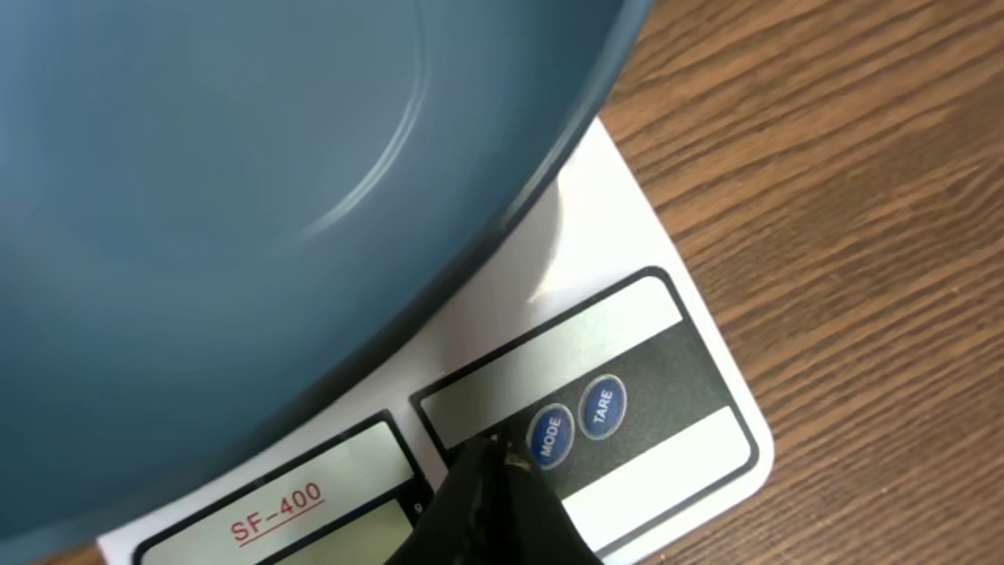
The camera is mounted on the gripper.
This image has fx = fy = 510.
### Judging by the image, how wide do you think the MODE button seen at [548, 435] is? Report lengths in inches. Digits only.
0.4

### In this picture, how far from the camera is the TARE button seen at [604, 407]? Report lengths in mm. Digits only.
123

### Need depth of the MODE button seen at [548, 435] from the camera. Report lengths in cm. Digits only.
12.2

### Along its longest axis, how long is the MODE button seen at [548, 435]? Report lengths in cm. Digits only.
1.5

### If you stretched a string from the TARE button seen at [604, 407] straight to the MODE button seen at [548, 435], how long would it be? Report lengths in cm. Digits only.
1.5

